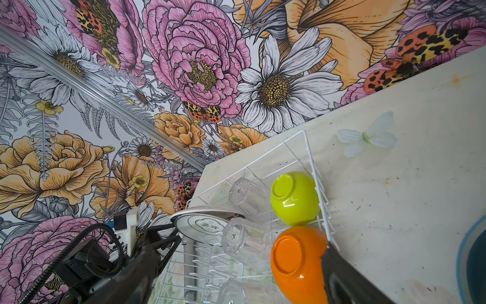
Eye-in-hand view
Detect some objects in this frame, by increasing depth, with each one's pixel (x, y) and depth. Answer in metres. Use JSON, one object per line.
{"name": "orange bowl", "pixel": [296, 253], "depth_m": 0.256}
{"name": "clear glass cup", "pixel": [244, 240], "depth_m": 0.306}
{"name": "lime green bowl", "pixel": [294, 200], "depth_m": 0.315}
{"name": "white wire dish rack", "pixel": [195, 273], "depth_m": 0.514}

